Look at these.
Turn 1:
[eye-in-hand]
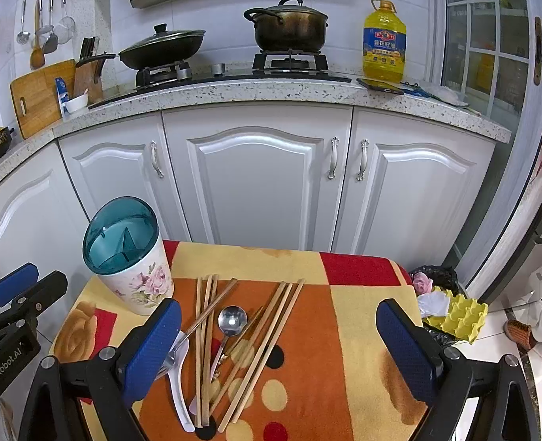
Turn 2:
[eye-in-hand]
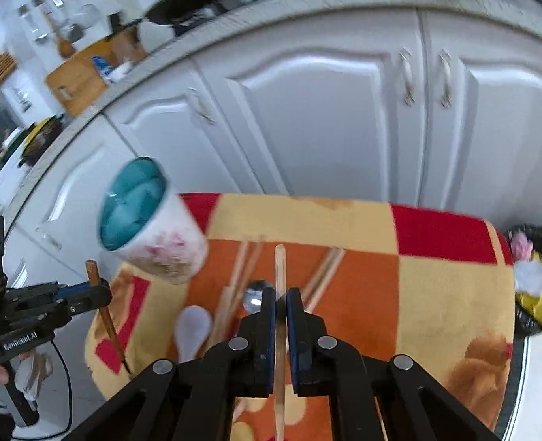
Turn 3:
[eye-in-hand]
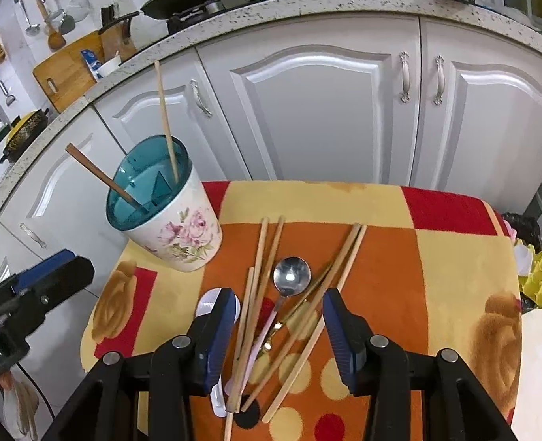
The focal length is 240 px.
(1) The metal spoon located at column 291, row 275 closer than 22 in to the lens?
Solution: Yes
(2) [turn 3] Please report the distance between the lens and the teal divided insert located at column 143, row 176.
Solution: Approximately 11 in
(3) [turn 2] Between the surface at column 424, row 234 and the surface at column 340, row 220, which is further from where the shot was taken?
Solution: The surface at column 340, row 220
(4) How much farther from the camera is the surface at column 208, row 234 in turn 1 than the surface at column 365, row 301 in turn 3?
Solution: 20 in
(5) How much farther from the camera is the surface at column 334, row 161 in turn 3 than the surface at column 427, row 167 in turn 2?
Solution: 5 in
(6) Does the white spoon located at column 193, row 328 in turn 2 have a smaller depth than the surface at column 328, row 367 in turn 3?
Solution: No
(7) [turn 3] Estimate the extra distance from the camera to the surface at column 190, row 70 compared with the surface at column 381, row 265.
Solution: Approximately 8 in
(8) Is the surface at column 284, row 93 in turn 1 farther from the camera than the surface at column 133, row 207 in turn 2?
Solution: Yes
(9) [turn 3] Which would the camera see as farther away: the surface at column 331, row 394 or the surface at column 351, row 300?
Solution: The surface at column 351, row 300
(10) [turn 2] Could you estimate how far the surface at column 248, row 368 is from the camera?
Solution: Approximately 3 in
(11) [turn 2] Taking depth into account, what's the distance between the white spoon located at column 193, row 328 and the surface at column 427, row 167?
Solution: Approximately 21 in
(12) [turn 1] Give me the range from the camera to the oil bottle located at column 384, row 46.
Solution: Approximately 25 in
